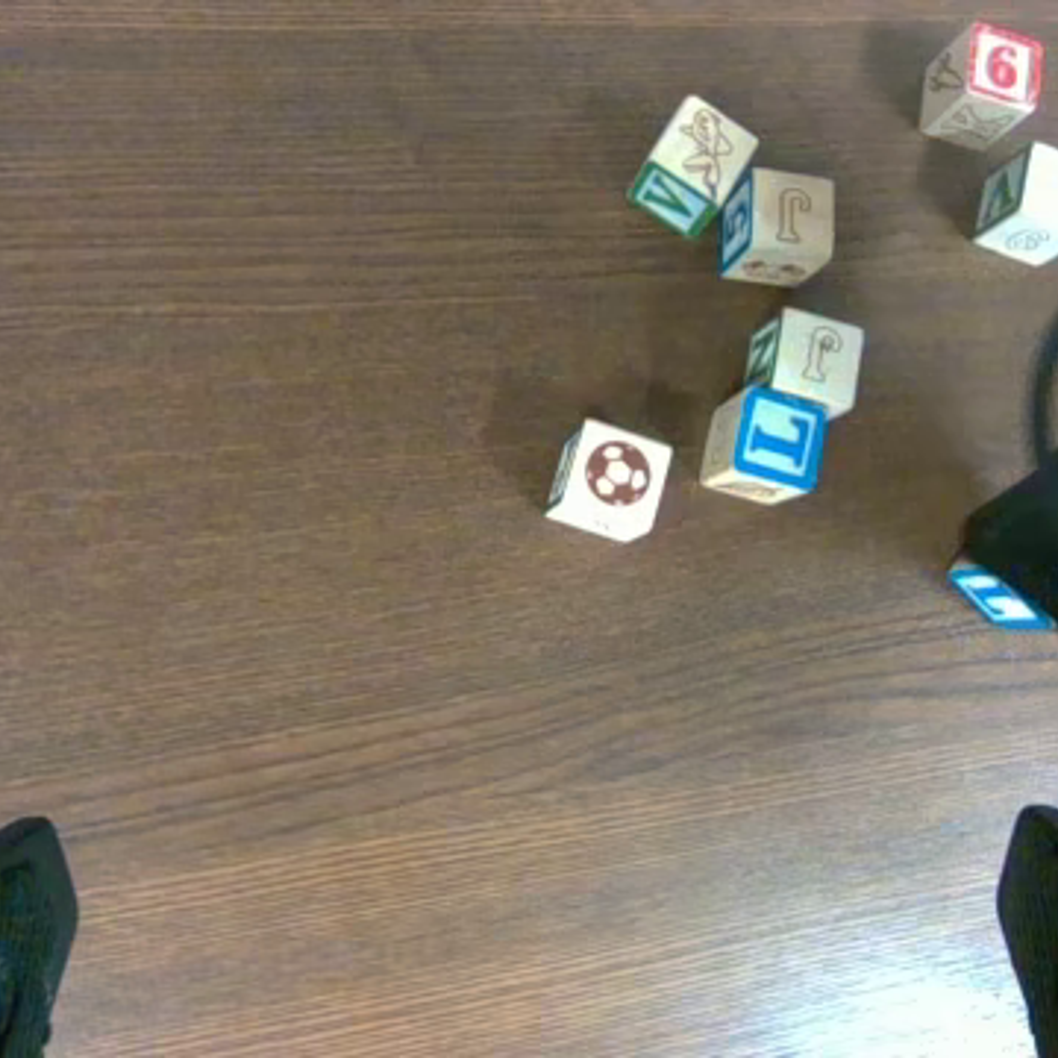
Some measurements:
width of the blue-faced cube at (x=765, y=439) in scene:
3.8 cm
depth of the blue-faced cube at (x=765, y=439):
31.8 cm
